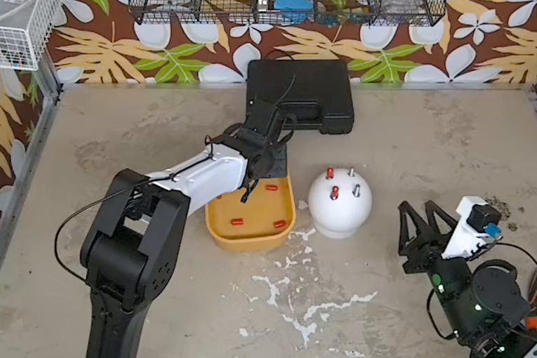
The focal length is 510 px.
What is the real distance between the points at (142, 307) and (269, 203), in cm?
45.3
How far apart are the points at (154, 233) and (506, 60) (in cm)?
99.1
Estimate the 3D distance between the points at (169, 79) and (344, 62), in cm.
42.6
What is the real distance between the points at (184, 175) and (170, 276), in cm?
12.2
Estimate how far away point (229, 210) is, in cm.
100.8
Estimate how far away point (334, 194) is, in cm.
90.4
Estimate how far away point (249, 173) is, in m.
0.768
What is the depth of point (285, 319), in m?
0.883
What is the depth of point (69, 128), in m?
1.156
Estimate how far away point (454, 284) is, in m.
0.696
